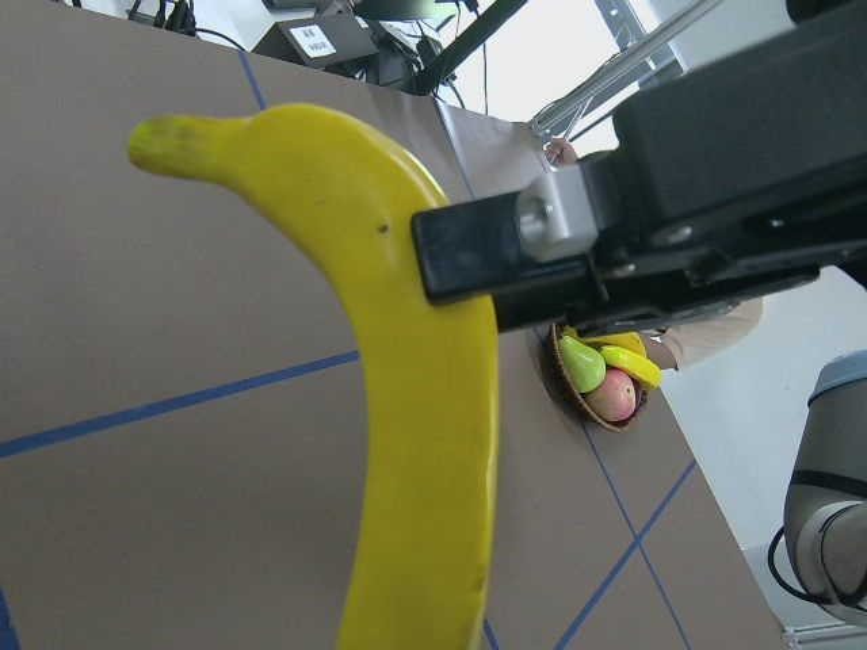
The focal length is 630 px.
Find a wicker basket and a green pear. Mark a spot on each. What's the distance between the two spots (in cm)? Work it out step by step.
Wicker basket: pixel (571, 393), depth ≈ 96.5 cm
Green pear: pixel (585, 364), depth ≈ 94.9 cm
Offset in the image plane ≈ 4.9 cm
Depth offset = 96.5 - 94.9 = 1.6 cm
Distance = √(offset in the image plane² + depth offset²) = √(4.9² + 1.6²) = 5.2 cm
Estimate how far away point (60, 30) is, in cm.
57.3
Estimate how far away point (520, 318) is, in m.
0.201
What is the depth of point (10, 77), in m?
0.518
